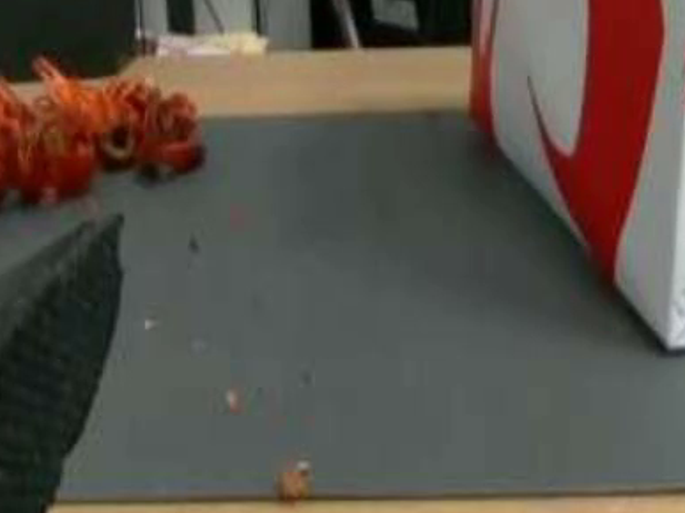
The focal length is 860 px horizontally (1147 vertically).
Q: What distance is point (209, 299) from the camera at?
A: 0.364 m
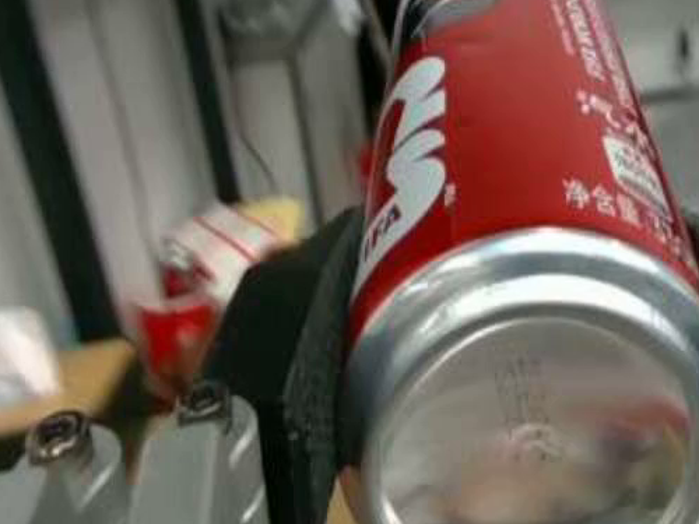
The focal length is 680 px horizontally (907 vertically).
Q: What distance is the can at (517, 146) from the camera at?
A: 0.101 m
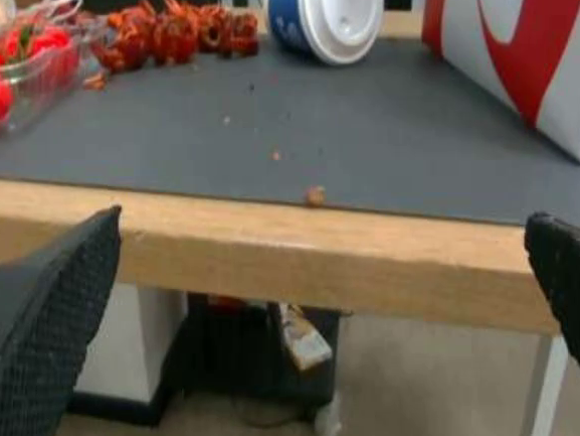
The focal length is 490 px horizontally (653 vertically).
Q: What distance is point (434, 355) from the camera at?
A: 1.377 m
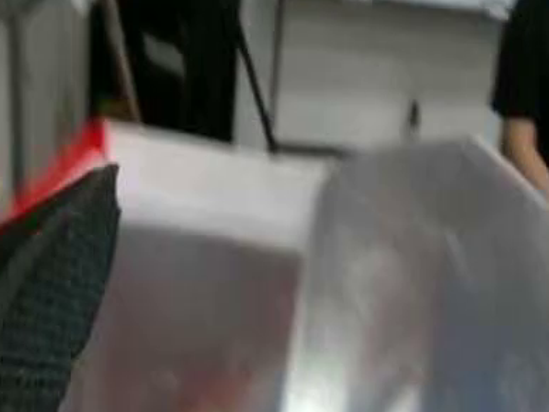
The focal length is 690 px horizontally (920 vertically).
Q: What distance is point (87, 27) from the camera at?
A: 2.455 m
